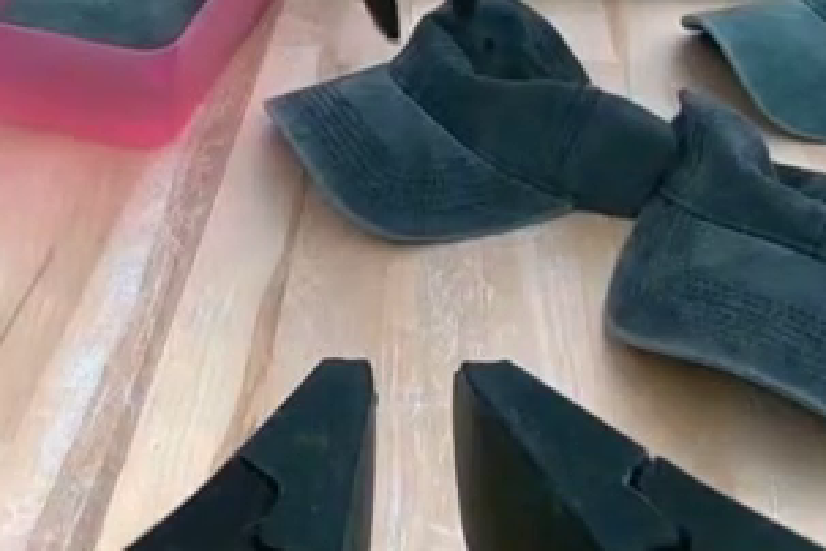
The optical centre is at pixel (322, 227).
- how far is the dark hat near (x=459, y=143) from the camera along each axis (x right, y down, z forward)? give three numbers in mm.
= (69, -44, 457)
